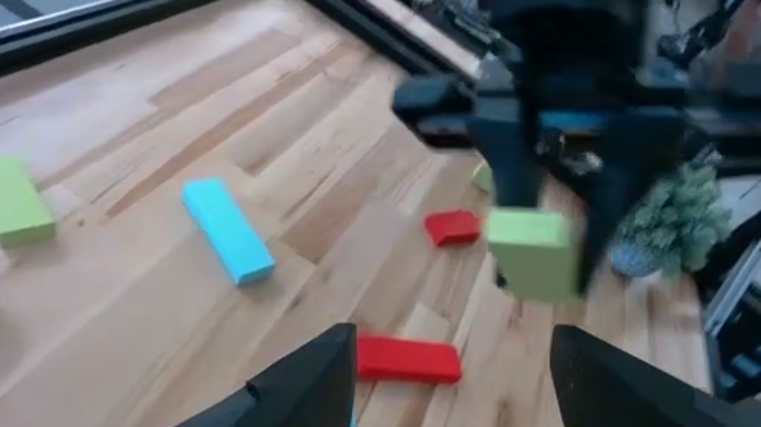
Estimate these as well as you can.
Measured across, the teal bar comes to 0.03 meters.
